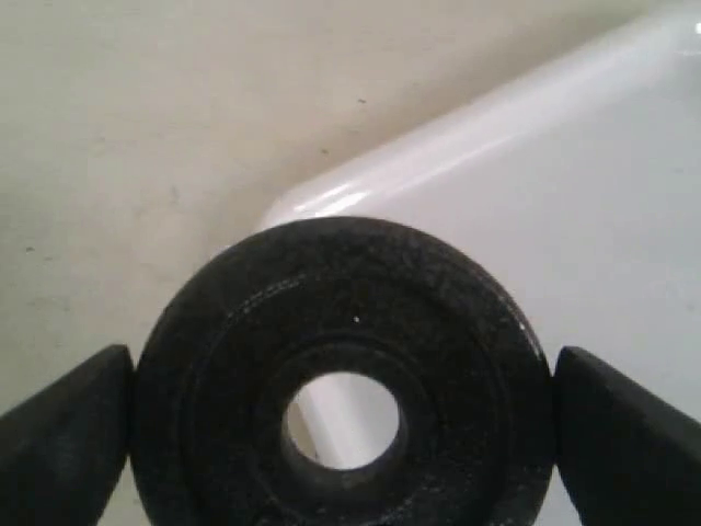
Of the surface at [324, 444] and the surface at [408, 357], the more remote from the camera is the surface at [324, 444].
The camera's distance to the surface at [628, 361] comes out to 187 millimeters.
In the real scene, the surface at [123, 113] and the surface at [324, 444] are separated by 156 millimeters, point to point.
The surface at [123, 113] sits 226 millimeters from the camera.
The camera is separated from the surface at [502, 326] by 109 millimeters.
The estimated depth of the surface at [561, 91] from the camera is 191 millimeters.
The surface at [125, 488] has a depth from the camera of 219 millimeters.
